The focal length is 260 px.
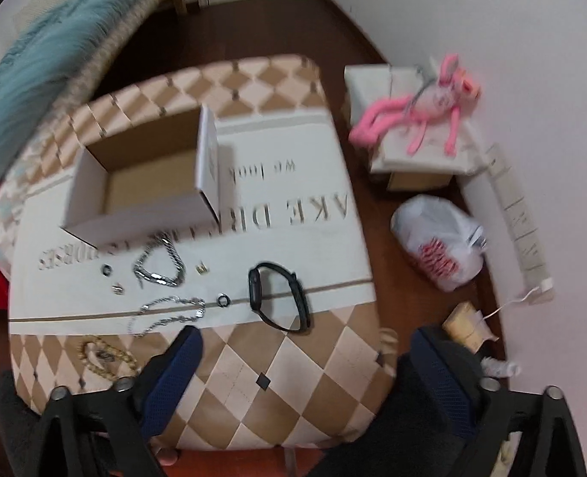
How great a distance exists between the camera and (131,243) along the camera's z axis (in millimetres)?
271

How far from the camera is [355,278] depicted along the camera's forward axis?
10.41 inches

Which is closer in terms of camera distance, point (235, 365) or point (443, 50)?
point (235, 365)

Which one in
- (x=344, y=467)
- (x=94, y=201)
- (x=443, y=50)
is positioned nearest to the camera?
(x=344, y=467)

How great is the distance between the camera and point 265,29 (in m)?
1.19

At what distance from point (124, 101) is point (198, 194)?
34.0cm

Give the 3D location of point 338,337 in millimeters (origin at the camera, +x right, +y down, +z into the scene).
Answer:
(44, 96, 244)

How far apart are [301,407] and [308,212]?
0.670 feet

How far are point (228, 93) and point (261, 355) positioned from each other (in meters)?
0.36

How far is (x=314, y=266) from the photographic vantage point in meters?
0.27

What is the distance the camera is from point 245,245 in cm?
27.4

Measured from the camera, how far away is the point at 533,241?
45.5cm

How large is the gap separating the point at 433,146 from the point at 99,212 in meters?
0.78

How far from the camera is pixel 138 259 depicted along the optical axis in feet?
0.87

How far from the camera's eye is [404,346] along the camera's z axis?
65.2 centimetres

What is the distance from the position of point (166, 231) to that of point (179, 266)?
0.04 meters

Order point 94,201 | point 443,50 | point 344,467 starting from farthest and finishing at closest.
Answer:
point 443,50
point 94,201
point 344,467

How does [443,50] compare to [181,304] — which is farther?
[443,50]

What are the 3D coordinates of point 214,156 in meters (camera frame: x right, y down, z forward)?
(-0.090, -0.094, 0.283)

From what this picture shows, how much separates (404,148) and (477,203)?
298 mm

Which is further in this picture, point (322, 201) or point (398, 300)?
point (398, 300)

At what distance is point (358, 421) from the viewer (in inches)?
8.38

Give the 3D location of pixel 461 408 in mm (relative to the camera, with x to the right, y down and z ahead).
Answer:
(51, 51, 55)
